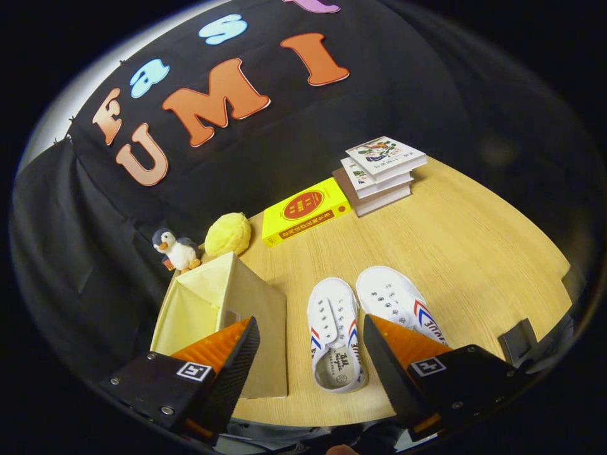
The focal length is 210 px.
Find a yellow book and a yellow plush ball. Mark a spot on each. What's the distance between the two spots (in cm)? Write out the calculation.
Yellow book: pixel (317, 204), depth ≈ 57.2 cm
Yellow plush ball: pixel (227, 236), depth ≈ 57.4 cm
Offset in the image plane ≈ 28.0 cm
Depth offset = 57.4 − 57.2 = 0.2 cm
Distance = √(offset in the image plane² + depth offset²) = √(28.0² + 0.2²) = 28.0 cm
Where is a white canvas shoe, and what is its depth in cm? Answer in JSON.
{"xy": [339, 375], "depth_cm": 21.0}
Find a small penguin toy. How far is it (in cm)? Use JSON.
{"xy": [179, 250], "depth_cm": 67.8}
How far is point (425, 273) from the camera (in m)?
0.310
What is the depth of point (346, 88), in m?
0.551
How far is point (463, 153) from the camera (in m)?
0.685
